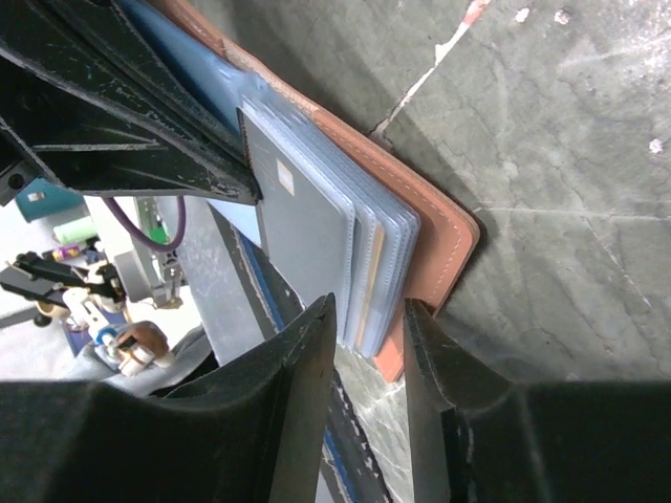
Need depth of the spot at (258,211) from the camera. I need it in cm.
18.5
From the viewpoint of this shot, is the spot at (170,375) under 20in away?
No.
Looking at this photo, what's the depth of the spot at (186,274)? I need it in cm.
72.4
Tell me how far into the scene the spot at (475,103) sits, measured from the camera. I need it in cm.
10.3
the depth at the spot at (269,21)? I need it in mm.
184
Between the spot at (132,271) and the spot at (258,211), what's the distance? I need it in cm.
89.4
